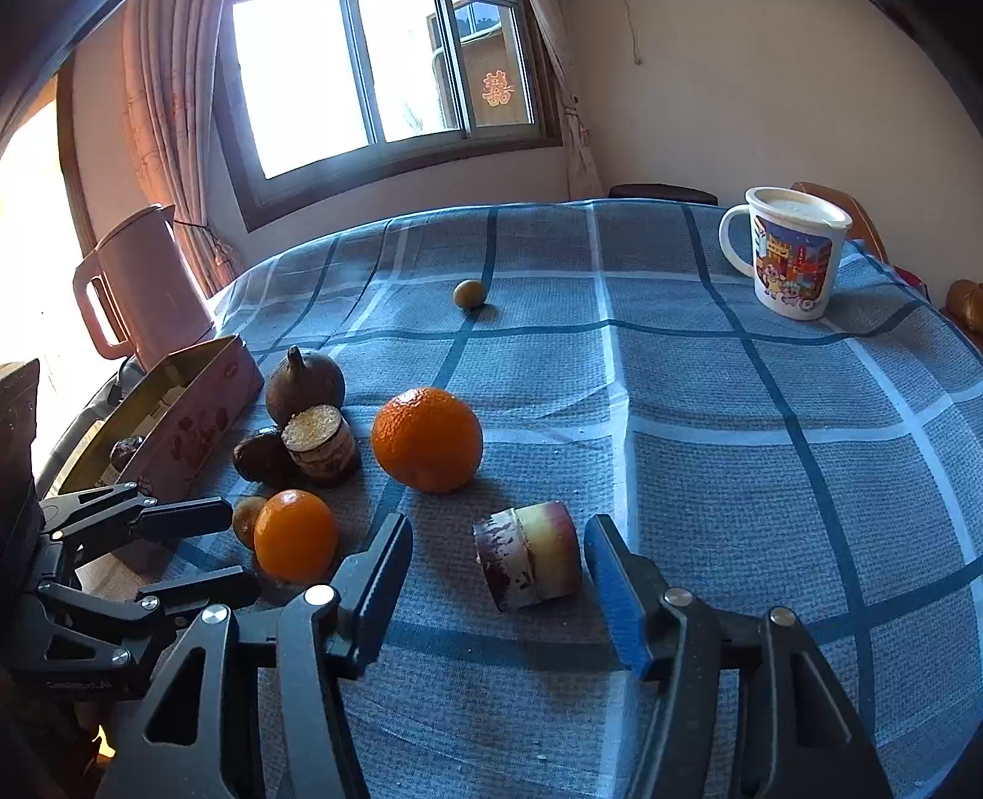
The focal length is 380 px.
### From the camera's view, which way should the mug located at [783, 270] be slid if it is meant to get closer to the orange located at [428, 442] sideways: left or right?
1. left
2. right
1

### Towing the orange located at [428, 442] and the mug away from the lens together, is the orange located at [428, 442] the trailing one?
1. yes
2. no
1

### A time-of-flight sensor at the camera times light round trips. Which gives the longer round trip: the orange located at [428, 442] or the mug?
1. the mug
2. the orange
1

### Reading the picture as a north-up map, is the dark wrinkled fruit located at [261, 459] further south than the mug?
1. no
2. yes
2

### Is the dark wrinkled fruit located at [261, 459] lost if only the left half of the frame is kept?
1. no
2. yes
1

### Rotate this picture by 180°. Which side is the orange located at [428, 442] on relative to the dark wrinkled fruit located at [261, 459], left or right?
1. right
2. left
2

